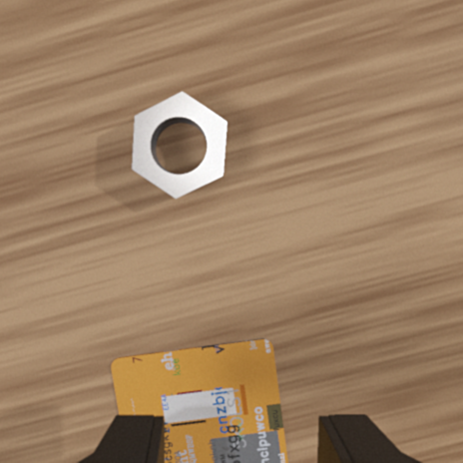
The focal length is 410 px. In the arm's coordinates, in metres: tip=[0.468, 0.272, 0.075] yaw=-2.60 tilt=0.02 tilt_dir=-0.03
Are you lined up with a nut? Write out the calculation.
Nut: at (170, 117)
Where the gripper would land: (232, 379)
Offset right in the image ≈ -0.019 m
Offset up in the image ≈ 0.084 m
Image right, in the arm's axes = (cos(yaw), sin(yaw)) = (cos(-2.60), sin(-2.60)) = (-0.857, -0.516)
Image up, in the arm's axes = (-sin(yaw), cos(yaw)) = (0.516, -0.857)
Move = offset right × image right + offset up × image up = -0.019 × (-0.857, -0.516) + 0.084 × (0.516, -0.857) = (0.060, -0.062) m
Target = tip + move = (0.468, 0.272) + (0.060, -0.062) = (0.528, 0.210) m
Length of the move = √(0.060² + (-0.062)²) = 0.086 m
Lined up (within 0.02 m)? 0.086 ≥ 0.02, so no
